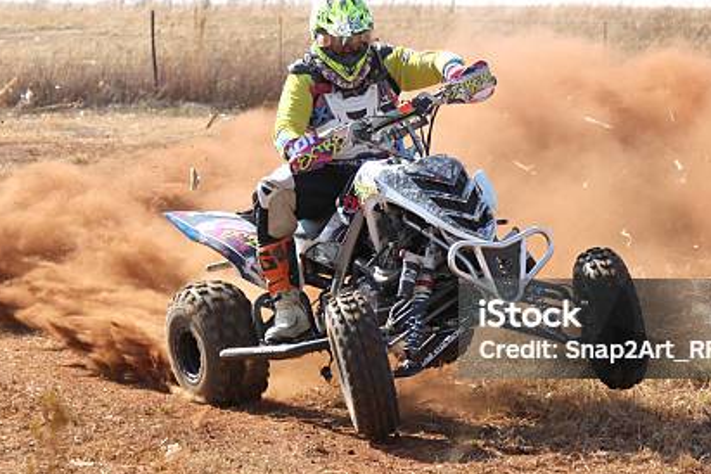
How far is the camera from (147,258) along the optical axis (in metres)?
23.7

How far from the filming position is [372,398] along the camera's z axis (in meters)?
14.5

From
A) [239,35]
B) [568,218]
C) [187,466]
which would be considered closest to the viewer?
[187,466]

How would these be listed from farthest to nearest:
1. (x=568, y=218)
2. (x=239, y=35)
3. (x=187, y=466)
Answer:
1. (x=239, y=35)
2. (x=568, y=218)
3. (x=187, y=466)

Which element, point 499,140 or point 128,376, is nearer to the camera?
point 128,376

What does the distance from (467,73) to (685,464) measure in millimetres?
3254

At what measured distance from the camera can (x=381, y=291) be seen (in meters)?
15.8

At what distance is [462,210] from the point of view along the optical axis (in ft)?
50.3

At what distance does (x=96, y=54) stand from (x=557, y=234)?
105ft

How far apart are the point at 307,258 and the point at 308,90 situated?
961 millimetres

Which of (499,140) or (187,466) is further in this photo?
(499,140)

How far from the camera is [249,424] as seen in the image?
53.4 ft

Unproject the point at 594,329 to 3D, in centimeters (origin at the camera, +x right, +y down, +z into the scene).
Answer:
(117, 45, 1514)

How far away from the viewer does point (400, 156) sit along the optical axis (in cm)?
1665

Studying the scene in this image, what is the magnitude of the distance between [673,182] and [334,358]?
38.1ft

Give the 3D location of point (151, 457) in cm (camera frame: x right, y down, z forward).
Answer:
(-97, 105, 1477)

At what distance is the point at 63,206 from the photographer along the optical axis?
85.3 feet

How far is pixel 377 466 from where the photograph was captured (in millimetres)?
14228

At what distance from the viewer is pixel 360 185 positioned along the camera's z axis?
620 inches

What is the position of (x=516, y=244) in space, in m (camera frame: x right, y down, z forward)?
(0.79, 0.04, 15.24)

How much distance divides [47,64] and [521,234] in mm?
35578

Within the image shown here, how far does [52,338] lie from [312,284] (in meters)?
4.77
